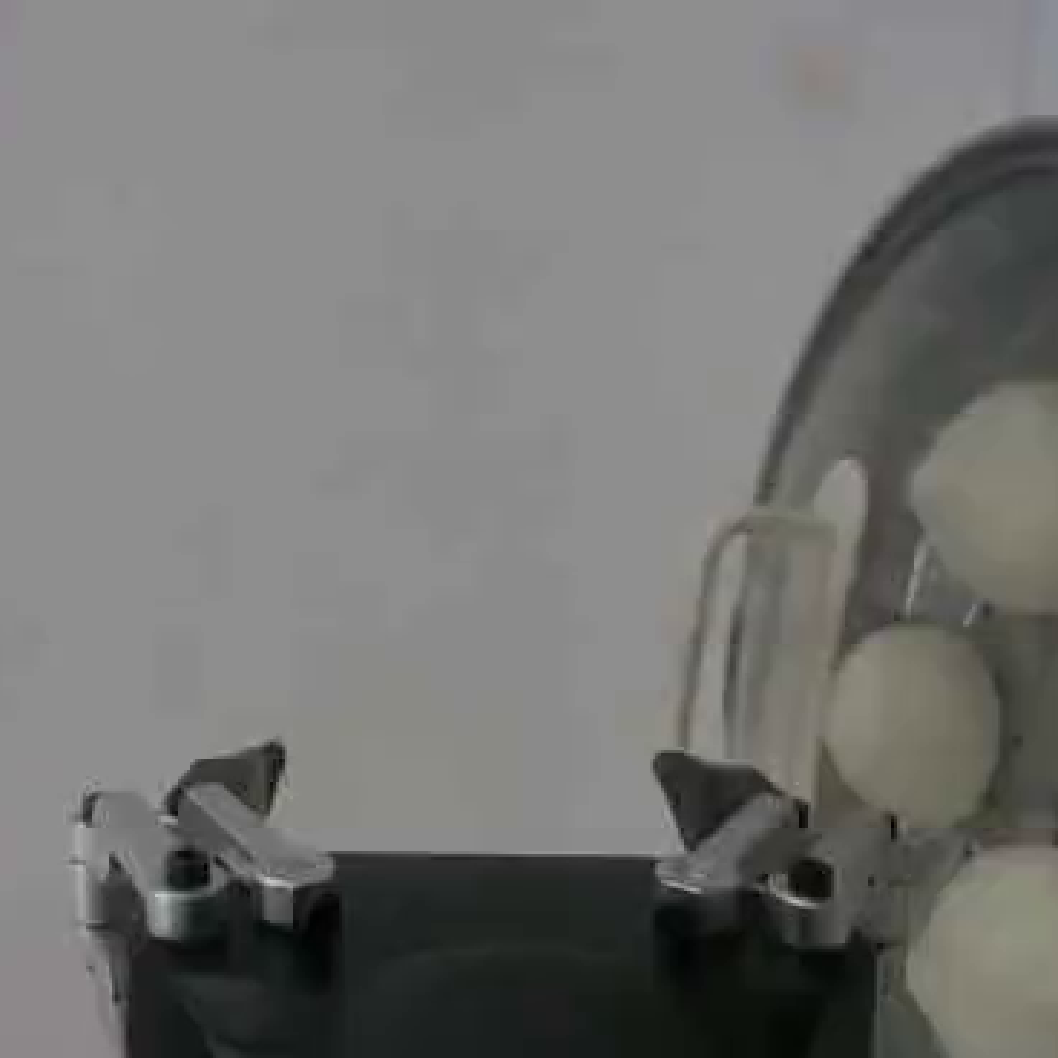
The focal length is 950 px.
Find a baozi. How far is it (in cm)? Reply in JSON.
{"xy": [1036, 490], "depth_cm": 27.1}
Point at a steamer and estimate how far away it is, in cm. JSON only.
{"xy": [1010, 199], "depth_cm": 27.0}
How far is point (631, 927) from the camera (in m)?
0.12
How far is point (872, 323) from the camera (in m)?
0.33
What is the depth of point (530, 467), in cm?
60.7
